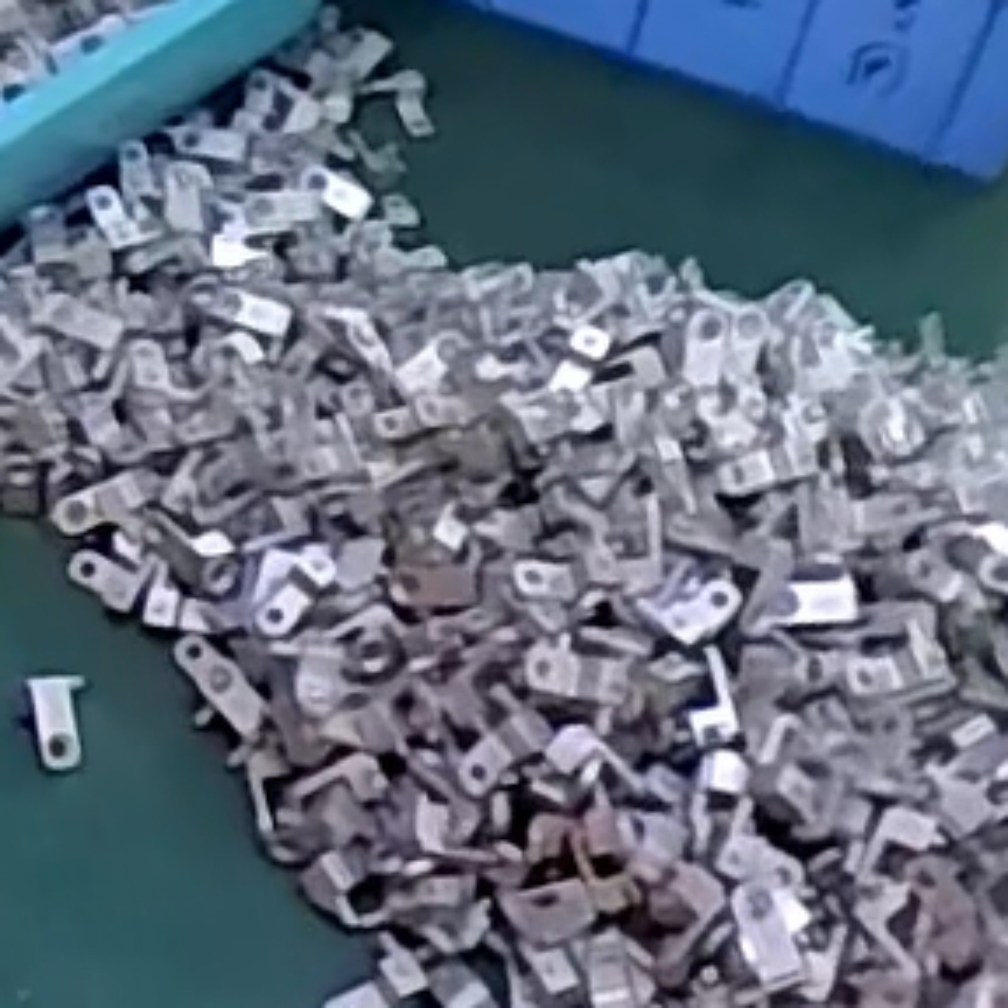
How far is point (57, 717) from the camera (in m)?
0.480
